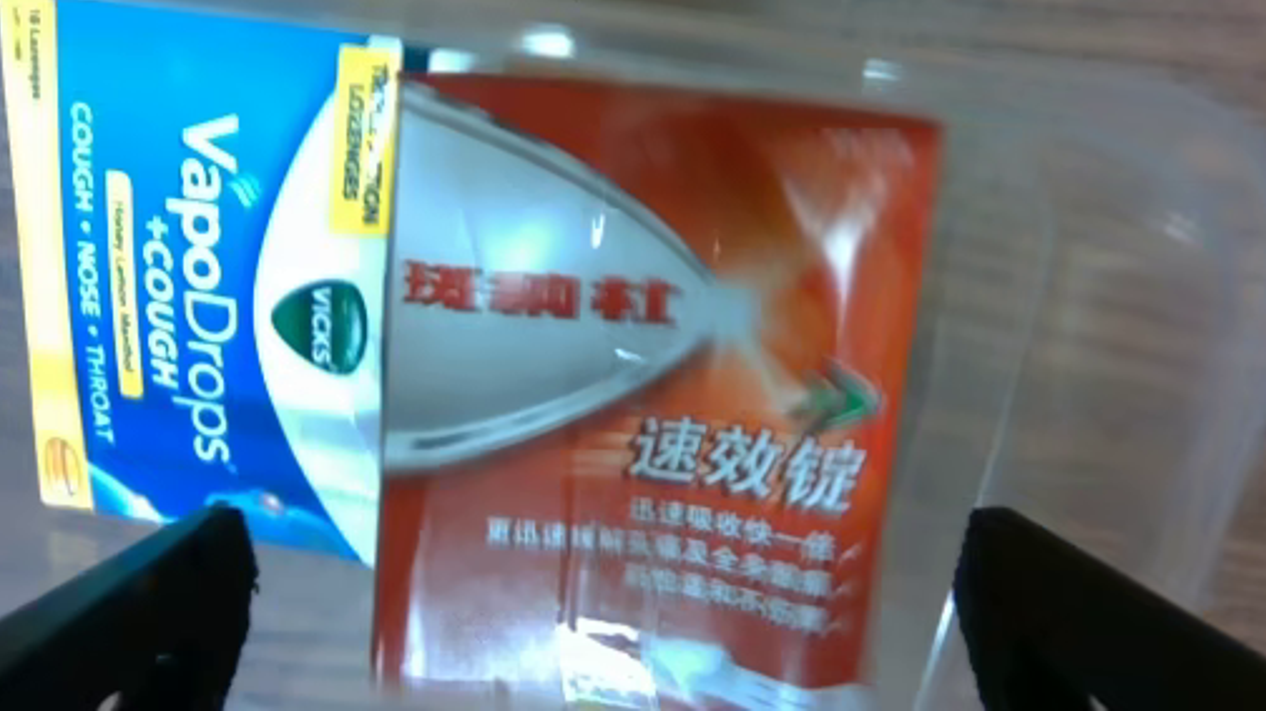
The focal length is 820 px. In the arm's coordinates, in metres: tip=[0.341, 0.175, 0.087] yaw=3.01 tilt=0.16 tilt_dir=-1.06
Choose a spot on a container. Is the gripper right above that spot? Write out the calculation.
Container: at (1121, 275)
Going straight down, the gripper lands at: (604, 475)
Gap right in the image ≈ 0.104 m
Gap up in the image ≈ 0.007 m
Image right, in the arm's axes = (cos(yaw), sin(yaw)) = (cos(3.01), sin(3.01)) = (-0.991, 0.131)
Image up, in the arm's axes = (-sin(yaw), cos(yaw)) = (-0.131, -0.991)
Move = gap right × image right + gap up × image up = 0.104 × (-0.991, 0.131) + 0.007 × (-0.131, -0.991) = (-0.104, 0.007) m
New position = tip + move = (0.341, 0.175) + (-0.104, 0.007) = (0.237, 0.182) m
Length of the move = √((-0.104)² + 0.007²) = 0.104 m
Lined up (within 0.02 m)? 0.104 ≥ 0.02, so no
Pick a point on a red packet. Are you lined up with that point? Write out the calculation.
Red packet: at (659, 270)
Going straight down, the gripper lands at: (604, 475)
Gap right in the image ≈ 0.006 m
Gap up in the image ≈ 0.028 m
Image right, in the arm's axes = (cos(yaw), sin(yaw)) = (cos(3.01), sin(3.01)) = (-0.991, 0.131)
Image up, in the arm's axes = (-sin(yaw), cos(yaw)) = (-0.131, -0.991)
Move = gap right × image right + gap up × image up = 0.006 × (-0.991, 0.131) + 0.028 × (-0.131, -0.991) = (-0.010, -0.027) m
New position = tip + move = (0.341, 0.175) + (-0.010, -0.027) = (0.331, 0.148) m
Length of the move = √((-0.010)² + (-0.027)²) = 0.029 m
Lined up (within 0.02 m)? 0.029 ≥ 0.02, so no
